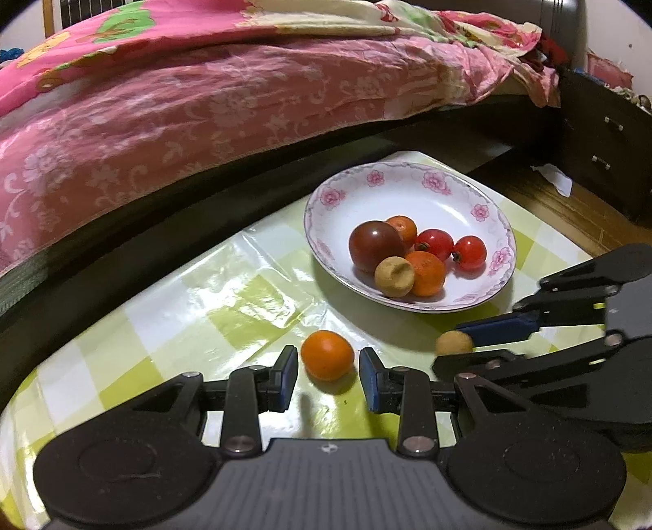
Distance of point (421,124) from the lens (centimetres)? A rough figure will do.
37 centimetres
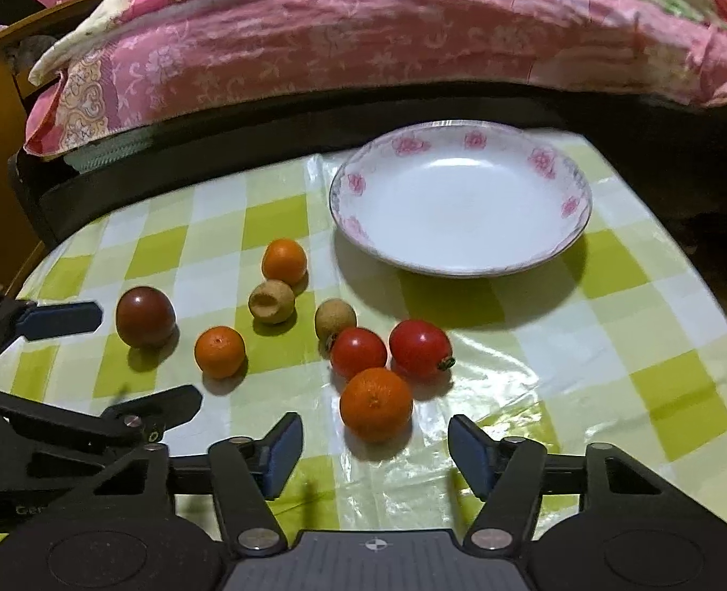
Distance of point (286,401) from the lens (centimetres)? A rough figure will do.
21 centimetres
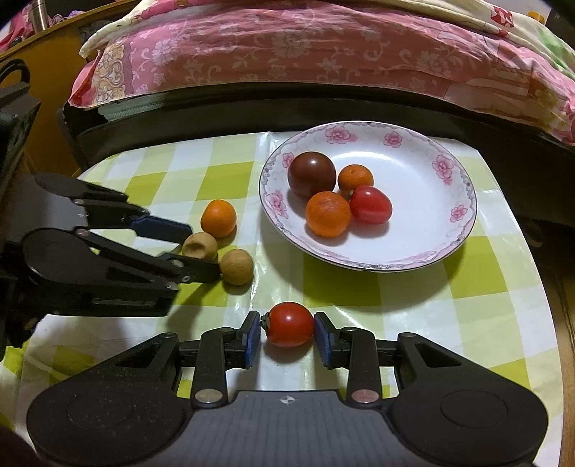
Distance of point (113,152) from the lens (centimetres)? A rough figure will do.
35 centimetres
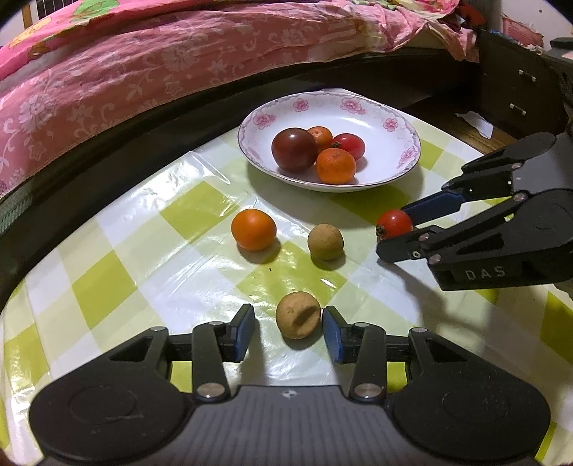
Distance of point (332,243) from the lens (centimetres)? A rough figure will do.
18 centimetres
